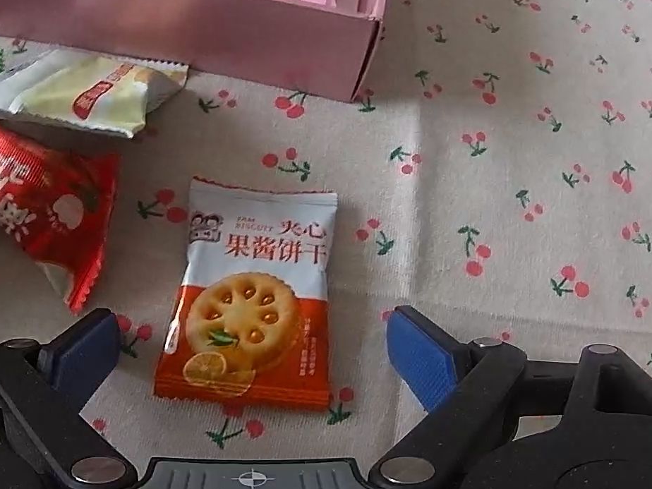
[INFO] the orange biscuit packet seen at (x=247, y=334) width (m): 0.044
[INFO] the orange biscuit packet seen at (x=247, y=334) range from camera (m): 0.148
